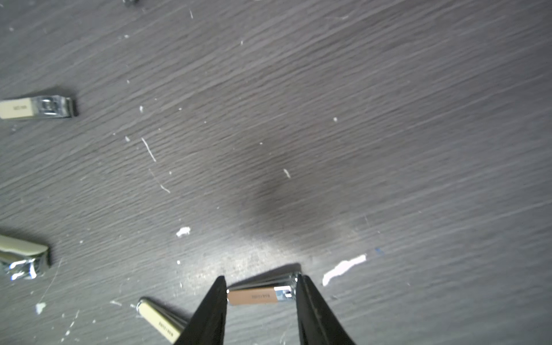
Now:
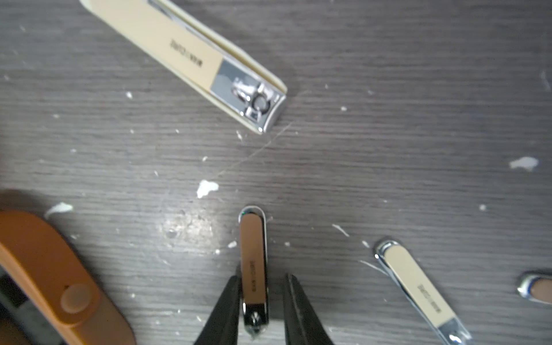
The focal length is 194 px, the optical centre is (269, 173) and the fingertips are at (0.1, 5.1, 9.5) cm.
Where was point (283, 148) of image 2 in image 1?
[64, 272]
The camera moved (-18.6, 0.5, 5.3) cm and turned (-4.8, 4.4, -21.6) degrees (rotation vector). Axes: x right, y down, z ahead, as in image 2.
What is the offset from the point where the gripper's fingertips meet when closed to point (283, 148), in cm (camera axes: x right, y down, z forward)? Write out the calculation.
Match in image 1: (64, 272)
Lens distortion: small
Without the rotation = (64, 272) rotated by (4.8, -4.4, 21.6) degrees = (14, 171)
Parallax in x = 14 - 283 = -269 px
Pixels from centre = 14 - 269 = -255 px
Depth = (focal length * move right - pixels from centre * move ahead) / parallax = (194 * (-18.6) - (-255) * 5.3) / (-269) = (-3608.4 - (-1351.5)) / (-269) = -2256.9 / (-269) = 8.4 cm
Right of the camera = (x - centre x) * depth / focal length = (283 - 269) * 8.4 / 194 = 0.6 cm
Down from the camera = (y - centre y) * depth / focal length = (148 - 173) * 8.4 / 194 = -1.1 cm
From the fingertips = (right, down, depth) - fingertips = (0.6, -1.1, 8.4) - (0.1, 5.1, 9.5) = (0.5, -6.2, -1.1) cm
Between the fingers? no
